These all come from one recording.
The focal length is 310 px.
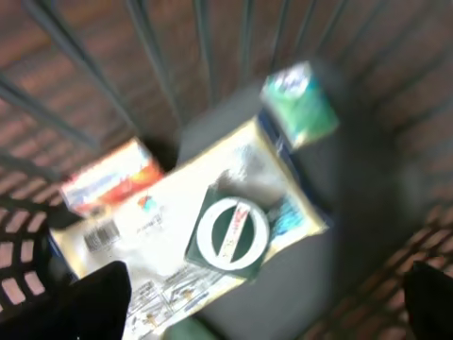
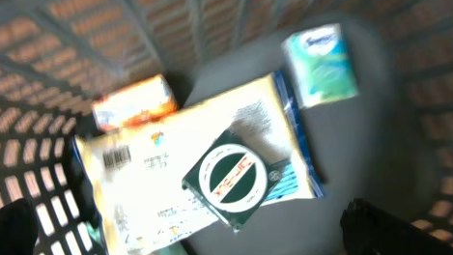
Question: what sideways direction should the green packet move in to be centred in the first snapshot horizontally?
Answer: left

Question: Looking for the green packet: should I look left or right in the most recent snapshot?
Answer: right

